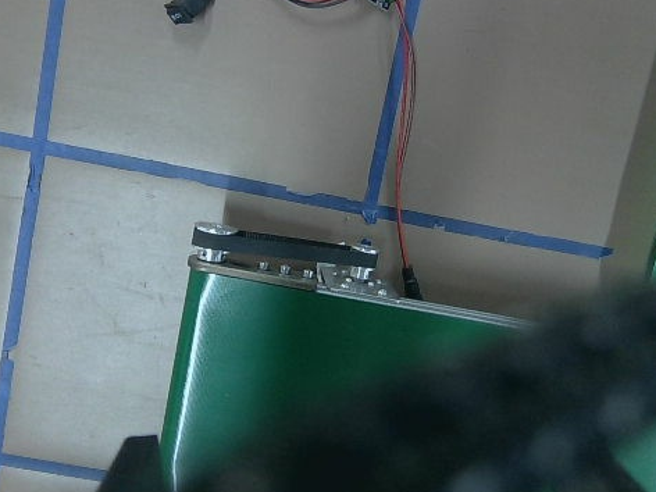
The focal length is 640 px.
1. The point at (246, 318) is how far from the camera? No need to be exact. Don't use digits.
forty centimetres
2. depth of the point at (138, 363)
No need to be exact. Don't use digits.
forty-eight centimetres
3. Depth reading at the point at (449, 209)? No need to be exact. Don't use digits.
forty-seven centimetres
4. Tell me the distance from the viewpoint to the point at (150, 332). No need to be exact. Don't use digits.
forty-seven centimetres
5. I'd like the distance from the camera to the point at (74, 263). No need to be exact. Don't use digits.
forty-six centimetres
